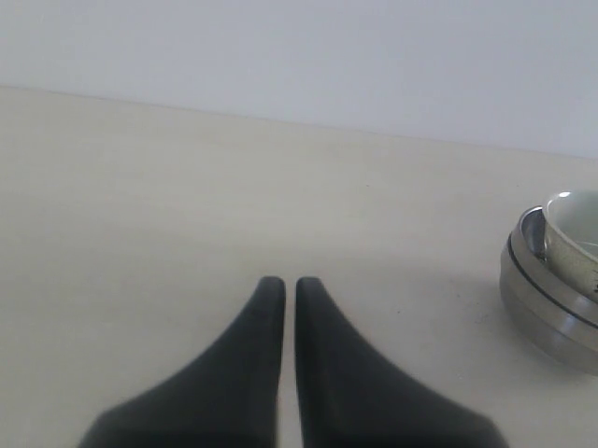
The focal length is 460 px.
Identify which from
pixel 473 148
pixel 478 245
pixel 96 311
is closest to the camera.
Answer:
pixel 96 311

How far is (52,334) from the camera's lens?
12.65 inches

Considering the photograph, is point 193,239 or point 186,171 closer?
point 193,239

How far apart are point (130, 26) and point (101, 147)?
0.183m

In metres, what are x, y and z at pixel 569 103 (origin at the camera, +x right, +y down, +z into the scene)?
(0.385, -0.142, 0.658)

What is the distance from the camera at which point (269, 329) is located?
0.088 m

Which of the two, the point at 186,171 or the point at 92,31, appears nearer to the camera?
the point at 186,171

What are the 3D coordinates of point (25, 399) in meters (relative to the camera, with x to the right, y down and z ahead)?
(-0.164, 0.119, 0.280)

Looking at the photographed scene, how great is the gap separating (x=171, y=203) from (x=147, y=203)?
0.077ft

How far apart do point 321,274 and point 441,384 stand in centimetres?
13.0

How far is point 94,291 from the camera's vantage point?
359 mm

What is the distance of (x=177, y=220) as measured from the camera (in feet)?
1.470

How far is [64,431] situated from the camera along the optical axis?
26.6cm

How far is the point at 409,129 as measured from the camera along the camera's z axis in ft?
2.265

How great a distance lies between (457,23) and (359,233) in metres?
0.330

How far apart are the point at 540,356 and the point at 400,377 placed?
0.348 metres

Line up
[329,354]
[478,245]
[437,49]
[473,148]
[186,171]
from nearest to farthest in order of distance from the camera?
[329,354] → [478,245] → [186,171] → [437,49] → [473,148]

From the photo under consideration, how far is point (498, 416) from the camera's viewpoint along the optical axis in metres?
0.309

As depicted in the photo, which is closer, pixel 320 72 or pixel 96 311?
pixel 96 311

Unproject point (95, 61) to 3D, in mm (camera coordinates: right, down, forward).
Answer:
(-281, -199, 648)

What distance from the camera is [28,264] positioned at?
1.229 feet

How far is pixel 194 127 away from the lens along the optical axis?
633mm

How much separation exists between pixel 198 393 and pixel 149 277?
335mm
